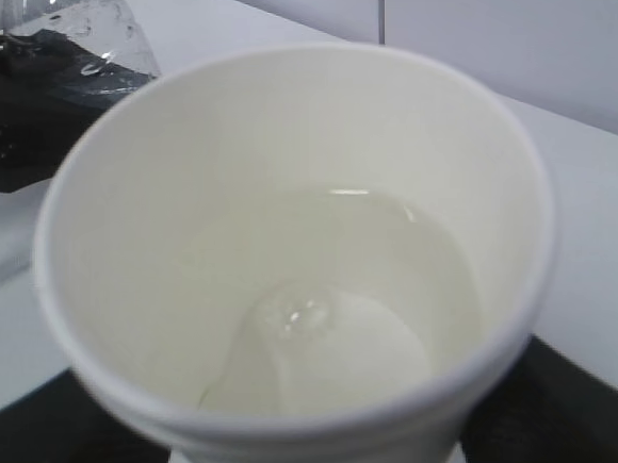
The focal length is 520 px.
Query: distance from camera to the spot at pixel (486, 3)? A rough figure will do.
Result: 35 centimeters
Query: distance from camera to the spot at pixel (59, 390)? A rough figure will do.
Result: 8 centimeters
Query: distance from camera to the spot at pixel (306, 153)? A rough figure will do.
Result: 13 centimeters
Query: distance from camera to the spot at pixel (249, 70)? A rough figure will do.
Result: 11 centimeters
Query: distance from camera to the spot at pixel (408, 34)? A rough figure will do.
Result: 42 centimeters
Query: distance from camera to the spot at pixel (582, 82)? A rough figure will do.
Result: 33 centimeters
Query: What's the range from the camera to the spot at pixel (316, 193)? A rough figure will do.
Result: 13 centimeters
